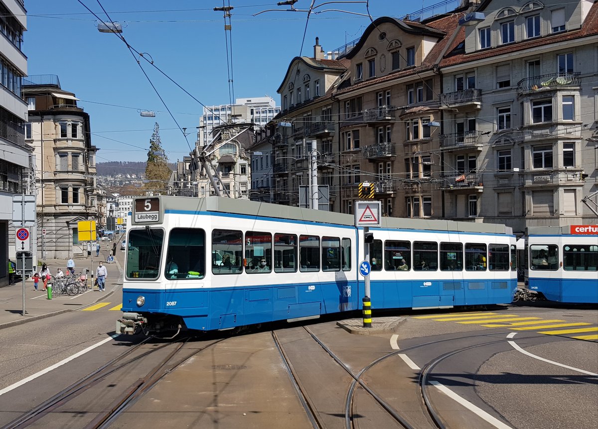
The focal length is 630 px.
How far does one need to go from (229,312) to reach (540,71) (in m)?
29.4

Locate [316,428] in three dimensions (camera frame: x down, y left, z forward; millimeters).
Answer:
(2574, -212, 7574)

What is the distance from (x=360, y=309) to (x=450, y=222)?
4645 millimetres

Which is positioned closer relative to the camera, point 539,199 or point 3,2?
point 3,2

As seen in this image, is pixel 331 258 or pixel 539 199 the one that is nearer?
pixel 331 258

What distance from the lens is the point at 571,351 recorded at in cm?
1493

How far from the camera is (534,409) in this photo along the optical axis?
9102mm

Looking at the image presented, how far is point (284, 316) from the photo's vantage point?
16.6m

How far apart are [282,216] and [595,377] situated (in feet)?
27.0

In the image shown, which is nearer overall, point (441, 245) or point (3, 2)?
point (441, 245)

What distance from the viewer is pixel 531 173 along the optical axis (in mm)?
37469

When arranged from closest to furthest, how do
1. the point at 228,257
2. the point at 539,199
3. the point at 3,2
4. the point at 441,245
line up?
the point at 228,257 → the point at 441,245 → the point at 3,2 → the point at 539,199

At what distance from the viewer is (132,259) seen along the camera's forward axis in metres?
14.0

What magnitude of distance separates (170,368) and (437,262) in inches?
529

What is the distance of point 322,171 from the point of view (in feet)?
177

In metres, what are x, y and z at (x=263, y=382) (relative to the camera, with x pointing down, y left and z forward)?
(2.72, 0.57, 10.16)

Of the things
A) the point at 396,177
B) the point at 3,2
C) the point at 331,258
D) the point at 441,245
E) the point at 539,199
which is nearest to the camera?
the point at 331,258

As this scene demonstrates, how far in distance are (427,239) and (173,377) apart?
1367 cm

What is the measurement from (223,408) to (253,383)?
164 cm

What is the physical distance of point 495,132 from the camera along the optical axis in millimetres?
39500

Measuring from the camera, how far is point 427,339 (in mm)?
16266

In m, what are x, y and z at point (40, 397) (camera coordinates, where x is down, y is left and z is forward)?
(2.58, 3.64, 8.88)

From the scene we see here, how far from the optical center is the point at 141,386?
947 cm
